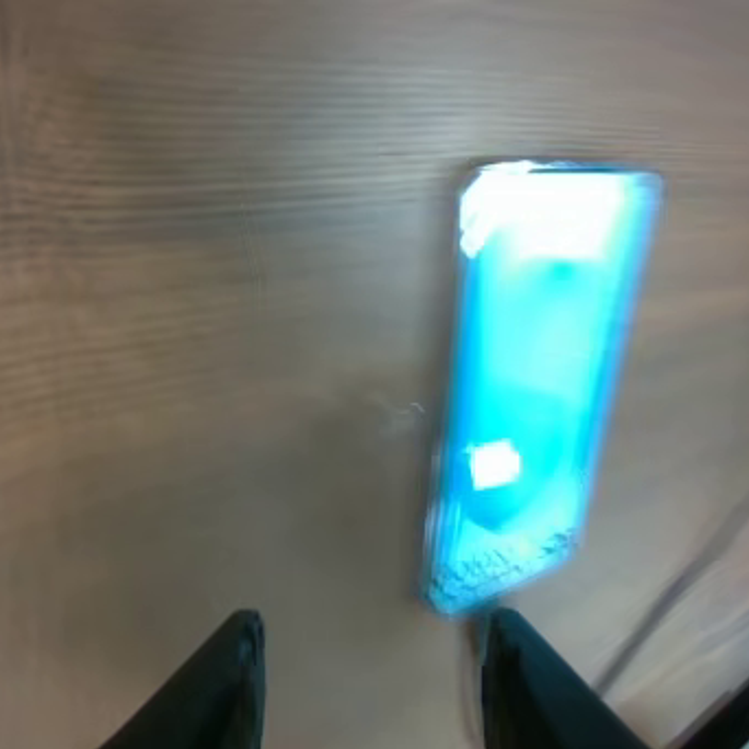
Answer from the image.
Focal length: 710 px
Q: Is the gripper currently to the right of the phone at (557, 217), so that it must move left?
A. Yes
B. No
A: B. No
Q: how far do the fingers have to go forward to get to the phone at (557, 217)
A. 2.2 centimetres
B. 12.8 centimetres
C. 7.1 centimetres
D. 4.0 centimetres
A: B. 12.8 centimetres
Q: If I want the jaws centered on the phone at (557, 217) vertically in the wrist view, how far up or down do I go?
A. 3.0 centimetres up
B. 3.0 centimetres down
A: A. 3.0 centimetres up
